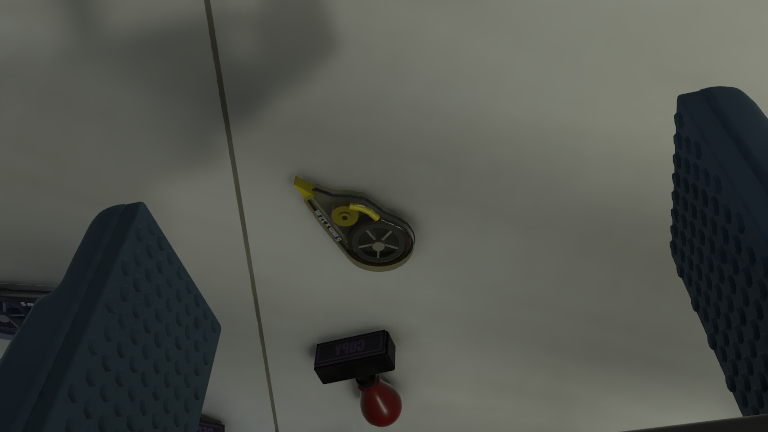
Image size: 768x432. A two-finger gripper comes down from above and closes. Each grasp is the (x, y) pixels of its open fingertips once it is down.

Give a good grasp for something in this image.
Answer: [[300, 357], [411, 339]]

